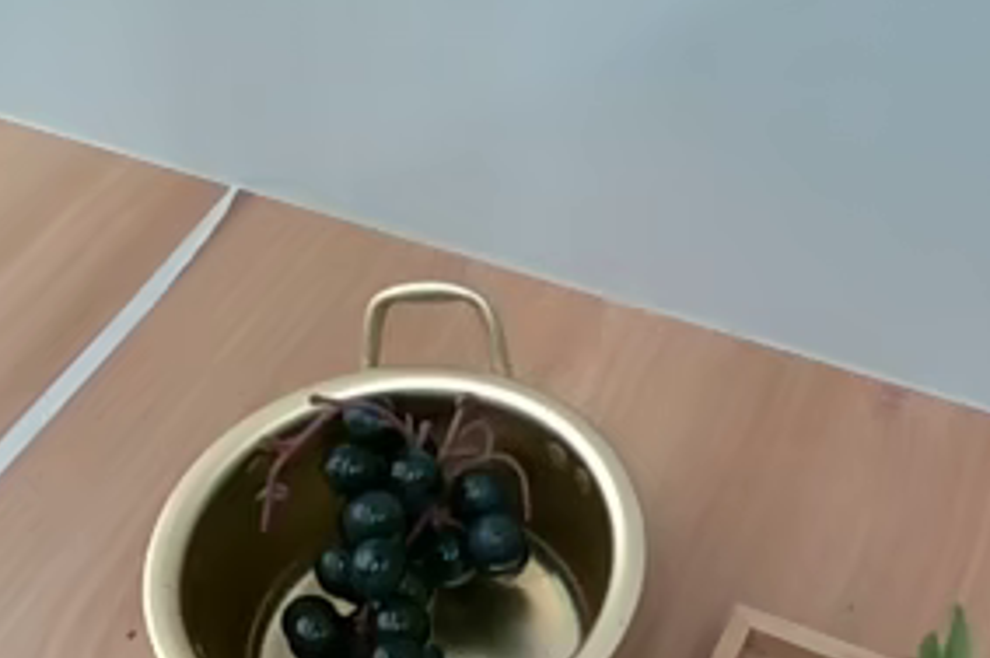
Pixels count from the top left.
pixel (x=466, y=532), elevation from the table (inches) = 1.7
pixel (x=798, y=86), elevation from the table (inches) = 5.4
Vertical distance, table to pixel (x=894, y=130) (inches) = 5.0
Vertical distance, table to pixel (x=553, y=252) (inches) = 0.6
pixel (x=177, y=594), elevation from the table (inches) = 2.7
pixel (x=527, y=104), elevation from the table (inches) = 3.8
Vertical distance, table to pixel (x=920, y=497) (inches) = 0.0
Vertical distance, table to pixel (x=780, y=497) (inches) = 0.0
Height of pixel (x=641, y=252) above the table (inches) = 1.2
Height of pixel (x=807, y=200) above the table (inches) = 3.3
